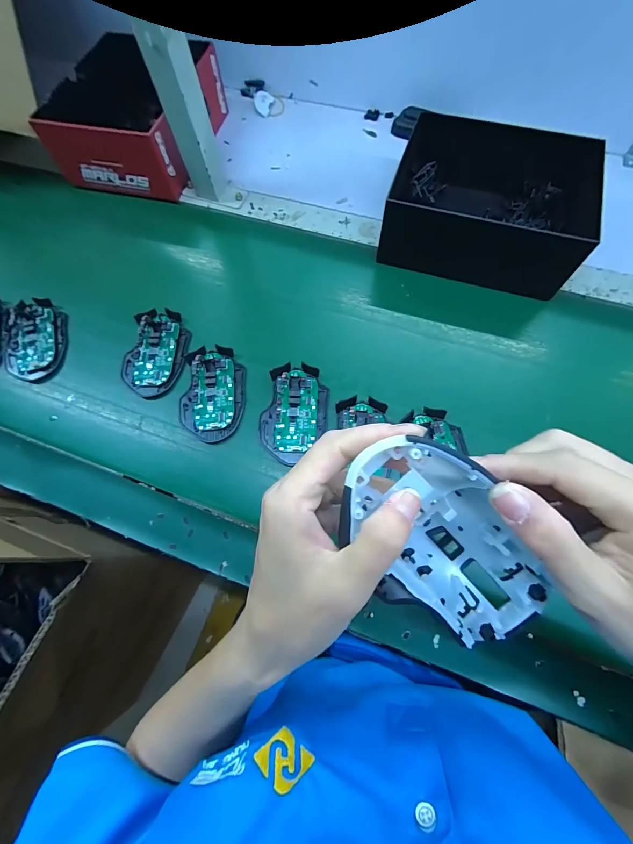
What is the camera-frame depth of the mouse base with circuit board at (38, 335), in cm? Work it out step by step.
Opposite edges: (34, 298), (34, 384)
True size across the line of sight ≈ 10.8 cm
Size in pixels = 384 − 298 = 86 px
Focal length ≈ 340 px
Depth = focal length × true size / size in pixels = 340 × 10.8 / 86 = 42.7 cm
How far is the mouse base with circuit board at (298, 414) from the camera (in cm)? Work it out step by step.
Opposite edges: (307, 364), (284, 464)
True size across the line of sight ≈ 11.5 cm
Size in pixels = √((307 − 284)² + (464 − 364)²) = 103 px
Depth = focal length × true size / size in pixels = 340 × 11.5 / 103 = 38.0 cm
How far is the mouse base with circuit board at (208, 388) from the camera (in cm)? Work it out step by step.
Opposite edges: (221, 346), (206, 443)
True size across the line of sight ≈ 11.3 cm
Size in pixels = √((221 − 206)² + (443 − 346)²) = 98 px
Depth = focal length × true size / size in pixels = 340 × 11.3 / 98 = 39.2 cm
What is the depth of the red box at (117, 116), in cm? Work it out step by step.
Opposite edges: (30, 117), (227, 116)
True size across the line of sight ≈ 30.4 cm
Size in pixels = √((227 − 30)² + (117 − 116)²) = 197 px
Depth = focal length × true size / size in pixels = 340 × 30.4 / 197 = 52.5 cm
